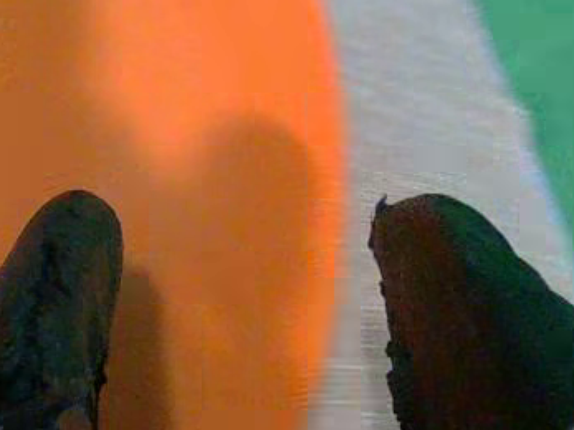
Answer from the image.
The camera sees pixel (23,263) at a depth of 7.4 cm.
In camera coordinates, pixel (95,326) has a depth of 8.2 cm.
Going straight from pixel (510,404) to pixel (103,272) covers 5.2 cm.
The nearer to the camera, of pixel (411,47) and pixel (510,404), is pixel (510,404).
